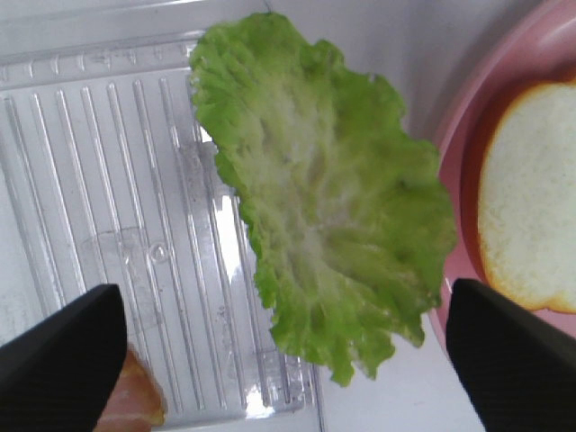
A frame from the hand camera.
In a selfie-style mirrored version of this photo, is the bacon near column 135, row 409 on the right side?

Yes

If the bacon near column 135, row 409 were shoved to the right across the picture, would it head toward the edge or the middle?

The middle

